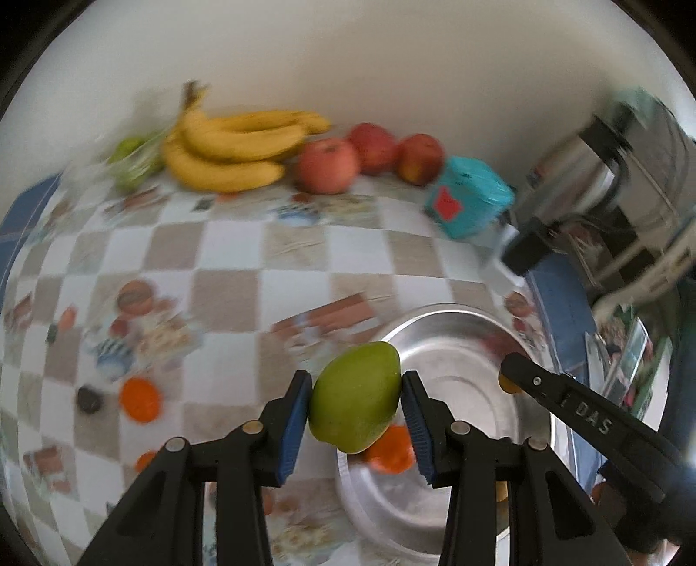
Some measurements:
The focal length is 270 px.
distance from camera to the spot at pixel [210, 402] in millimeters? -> The distance between the lens and the spot at pixel [210, 402] is 185 mm.
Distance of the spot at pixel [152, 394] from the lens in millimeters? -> The estimated depth of the spot at pixel [152, 394] from the camera is 155 mm.
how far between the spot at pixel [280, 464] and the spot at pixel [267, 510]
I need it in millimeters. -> The spot at pixel [267, 510] lies at a distance from the spot at pixel [280, 464] of about 151 mm.
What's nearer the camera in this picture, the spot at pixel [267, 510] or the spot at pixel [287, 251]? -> Of the spot at pixel [267, 510] and the spot at pixel [287, 251], nearest the camera position is the spot at pixel [267, 510].
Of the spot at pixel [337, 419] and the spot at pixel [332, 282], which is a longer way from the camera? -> Of the pair the spot at pixel [337, 419] and the spot at pixel [332, 282], the one farther out is the spot at pixel [332, 282].
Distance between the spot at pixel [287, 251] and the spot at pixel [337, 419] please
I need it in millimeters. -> A straight line from the spot at pixel [287, 251] to the spot at pixel [337, 419] would be 196 mm long.
